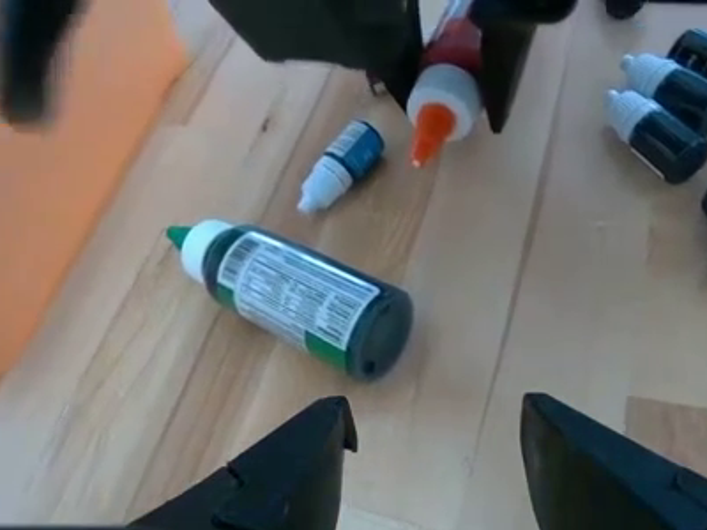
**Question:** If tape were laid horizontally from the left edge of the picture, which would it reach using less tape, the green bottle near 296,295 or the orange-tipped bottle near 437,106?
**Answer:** the green bottle

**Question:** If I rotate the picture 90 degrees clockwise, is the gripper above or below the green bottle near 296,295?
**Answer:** below

